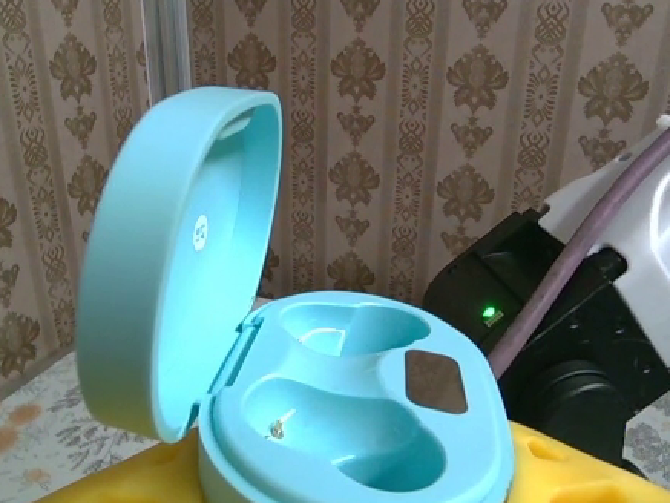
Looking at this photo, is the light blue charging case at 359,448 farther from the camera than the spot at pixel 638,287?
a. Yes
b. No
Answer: b.
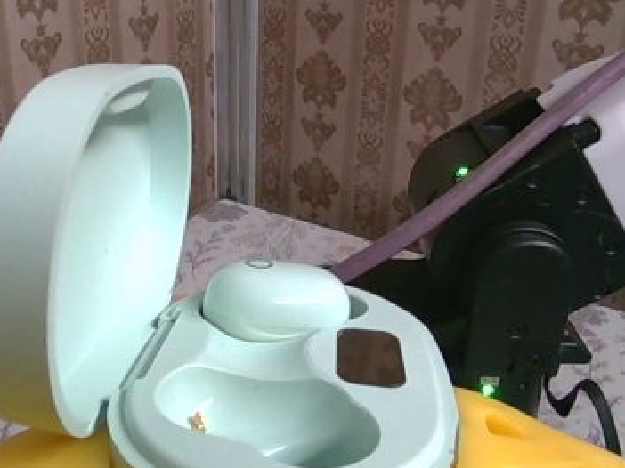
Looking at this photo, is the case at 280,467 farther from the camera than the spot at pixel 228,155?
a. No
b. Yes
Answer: a.
